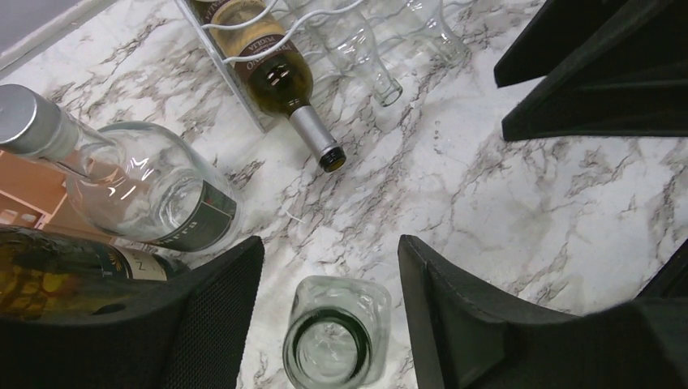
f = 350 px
1. You're trying to reach the silver cap seen at (29,113). Move left or right?
left
2. How far across, left or right, is the wine bottle seen at (276,76) from the jaws?
2.5 inches left
3. Along the approach direction, how far must the gripper still advance to reach the silver cap seen at (29,113)?
2.3 inches
4. How far does the hand have to reach forward to get level with the wine bottle seen at (276,76)?
9.6 inches
